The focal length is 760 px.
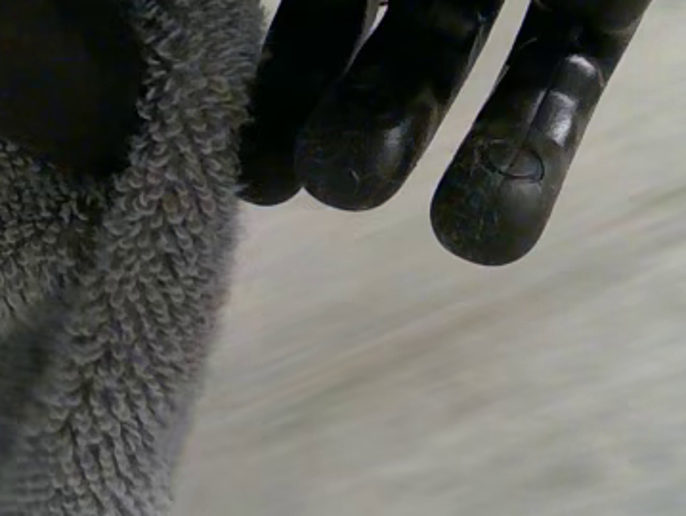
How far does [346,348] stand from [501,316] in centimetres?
11.9

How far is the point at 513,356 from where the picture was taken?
0.572m

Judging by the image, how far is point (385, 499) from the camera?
0.532 metres

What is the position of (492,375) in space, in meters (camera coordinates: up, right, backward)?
(-0.086, 0.108, -0.567)

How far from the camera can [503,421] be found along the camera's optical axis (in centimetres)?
54.9

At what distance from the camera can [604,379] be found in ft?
1.826

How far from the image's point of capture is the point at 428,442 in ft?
1.797

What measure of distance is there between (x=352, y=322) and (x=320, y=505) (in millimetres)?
143

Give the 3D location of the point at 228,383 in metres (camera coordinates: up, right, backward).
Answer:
(-0.099, -0.091, -0.587)

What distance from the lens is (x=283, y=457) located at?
0.553m

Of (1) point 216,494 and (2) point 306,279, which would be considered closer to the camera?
(1) point 216,494

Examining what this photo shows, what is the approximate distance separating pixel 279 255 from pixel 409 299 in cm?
11.5

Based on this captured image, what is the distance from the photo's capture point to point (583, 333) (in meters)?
0.575

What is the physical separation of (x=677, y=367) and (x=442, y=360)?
0.528 feet

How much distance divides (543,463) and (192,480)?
0.251 m

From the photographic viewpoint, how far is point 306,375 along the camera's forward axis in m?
0.582

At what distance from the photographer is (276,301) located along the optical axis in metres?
0.615

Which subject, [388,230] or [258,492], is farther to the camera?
[388,230]

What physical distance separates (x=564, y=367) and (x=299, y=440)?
200 mm

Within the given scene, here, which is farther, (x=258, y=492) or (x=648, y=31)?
(x=648, y=31)

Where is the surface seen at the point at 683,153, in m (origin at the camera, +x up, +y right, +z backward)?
(0.084, 0.271, -0.639)
